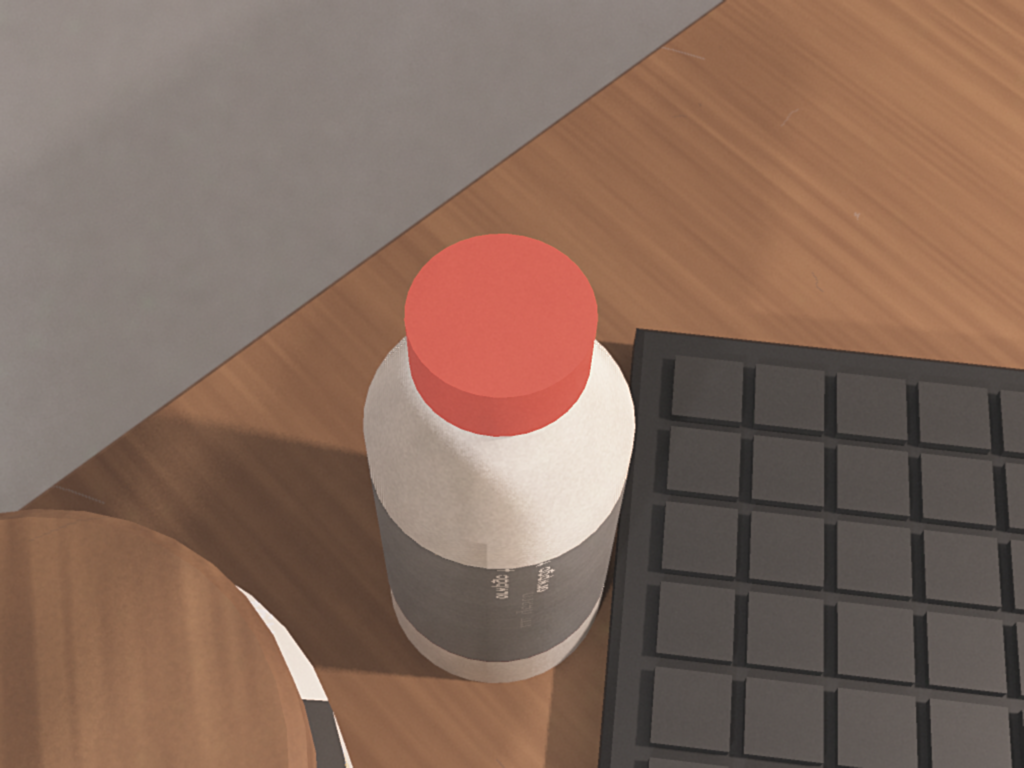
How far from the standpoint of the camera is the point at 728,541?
298 mm

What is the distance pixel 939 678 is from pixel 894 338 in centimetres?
9.5

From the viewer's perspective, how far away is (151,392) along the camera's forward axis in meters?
1.12

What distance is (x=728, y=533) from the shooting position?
0.30m

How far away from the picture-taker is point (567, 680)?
0.30 m

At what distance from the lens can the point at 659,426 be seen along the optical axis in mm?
315

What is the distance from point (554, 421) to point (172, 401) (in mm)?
147

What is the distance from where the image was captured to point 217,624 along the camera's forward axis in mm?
166

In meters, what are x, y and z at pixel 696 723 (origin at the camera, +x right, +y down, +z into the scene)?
(0.038, 0.069, 0.278)

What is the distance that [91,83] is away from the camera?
1287 millimetres

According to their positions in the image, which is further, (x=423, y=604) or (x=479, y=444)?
(x=423, y=604)

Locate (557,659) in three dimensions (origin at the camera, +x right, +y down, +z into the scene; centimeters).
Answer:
(1.0, 6.0, 29.8)

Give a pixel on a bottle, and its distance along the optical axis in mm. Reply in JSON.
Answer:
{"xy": [498, 459], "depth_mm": 220}

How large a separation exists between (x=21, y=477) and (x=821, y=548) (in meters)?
0.91

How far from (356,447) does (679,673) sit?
0.10 metres

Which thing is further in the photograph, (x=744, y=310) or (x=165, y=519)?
(x=744, y=310)

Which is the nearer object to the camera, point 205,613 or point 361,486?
point 205,613

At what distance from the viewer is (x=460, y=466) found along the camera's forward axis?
222 millimetres
